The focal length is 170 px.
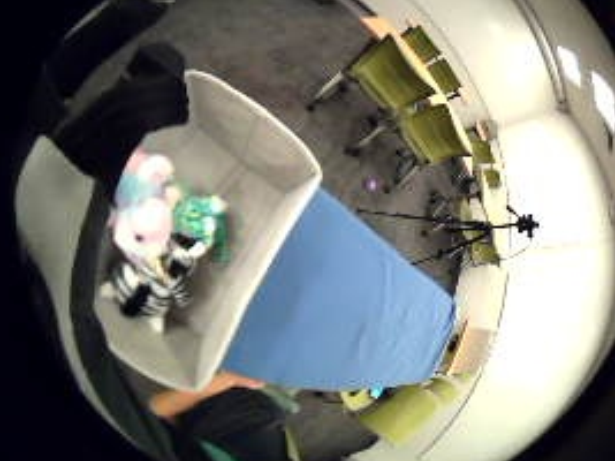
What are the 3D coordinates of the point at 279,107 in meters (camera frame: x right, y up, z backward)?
(-0.231, 0.922, -1.124)

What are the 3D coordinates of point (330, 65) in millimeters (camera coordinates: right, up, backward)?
(186, 1696, -1313)

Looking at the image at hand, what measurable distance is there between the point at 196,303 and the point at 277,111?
52.14 inches

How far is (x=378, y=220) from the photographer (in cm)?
131.8

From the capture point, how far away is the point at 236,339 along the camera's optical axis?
290 mm

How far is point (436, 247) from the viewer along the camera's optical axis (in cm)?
150.4

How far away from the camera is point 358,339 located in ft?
1.25

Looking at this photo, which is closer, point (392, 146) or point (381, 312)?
point (381, 312)

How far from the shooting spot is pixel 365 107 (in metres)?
1.37

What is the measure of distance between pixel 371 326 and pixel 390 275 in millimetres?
141

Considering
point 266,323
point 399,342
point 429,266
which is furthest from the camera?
point 429,266

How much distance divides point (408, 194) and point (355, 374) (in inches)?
60.34

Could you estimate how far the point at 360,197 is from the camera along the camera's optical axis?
4.168 feet

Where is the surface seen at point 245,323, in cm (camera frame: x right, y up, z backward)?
(-11.9, -17.5, -29.9)

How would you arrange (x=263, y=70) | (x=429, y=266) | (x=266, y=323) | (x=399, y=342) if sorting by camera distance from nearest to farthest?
(x=266, y=323), (x=399, y=342), (x=263, y=70), (x=429, y=266)

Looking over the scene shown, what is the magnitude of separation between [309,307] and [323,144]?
1192 millimetres

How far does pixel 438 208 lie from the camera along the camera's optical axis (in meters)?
1.58

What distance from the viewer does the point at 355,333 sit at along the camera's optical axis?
14.87 inches

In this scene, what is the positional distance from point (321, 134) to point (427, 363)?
1512mm

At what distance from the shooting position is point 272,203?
27.7 cm

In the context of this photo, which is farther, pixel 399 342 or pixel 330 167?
pixel 330 167

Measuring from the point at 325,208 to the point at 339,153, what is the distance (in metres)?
1.06
